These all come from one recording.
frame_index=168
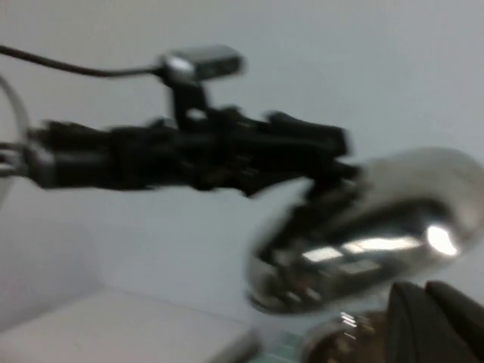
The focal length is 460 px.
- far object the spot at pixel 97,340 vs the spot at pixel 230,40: The spot at pixel 97,340
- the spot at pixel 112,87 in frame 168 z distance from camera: 91 centimetres
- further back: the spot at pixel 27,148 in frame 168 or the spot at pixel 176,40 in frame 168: The spot at pixel 176,40 in frame 168
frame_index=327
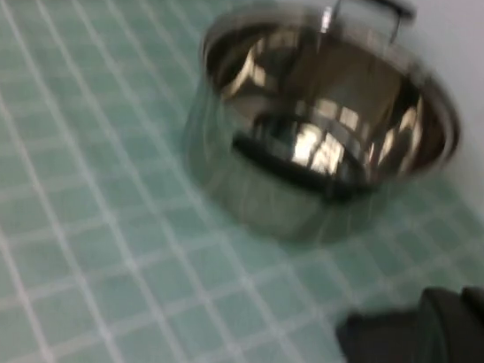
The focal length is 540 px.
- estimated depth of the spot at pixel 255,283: 45 centimetres
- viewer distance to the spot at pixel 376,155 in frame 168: 69 centimetres
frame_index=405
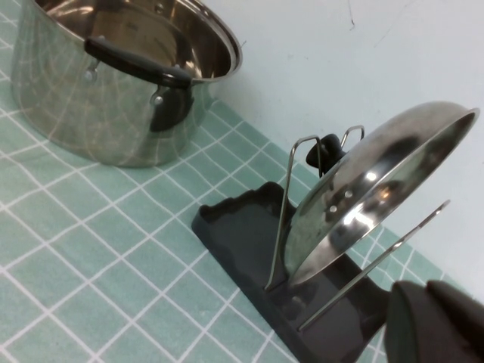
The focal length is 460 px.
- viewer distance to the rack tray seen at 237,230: 49 centimetres
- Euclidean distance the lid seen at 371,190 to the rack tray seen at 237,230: 21 centimetres
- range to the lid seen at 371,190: 30 centimetres
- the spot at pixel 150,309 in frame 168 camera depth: 110 centimetres
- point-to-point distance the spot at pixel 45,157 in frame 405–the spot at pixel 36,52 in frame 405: 10 centimetres
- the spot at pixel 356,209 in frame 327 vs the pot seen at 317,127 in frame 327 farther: The pot seen at 317,127 in frame 327
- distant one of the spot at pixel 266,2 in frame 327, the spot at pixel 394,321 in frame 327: The spot at pixel 266,2 in frame 327
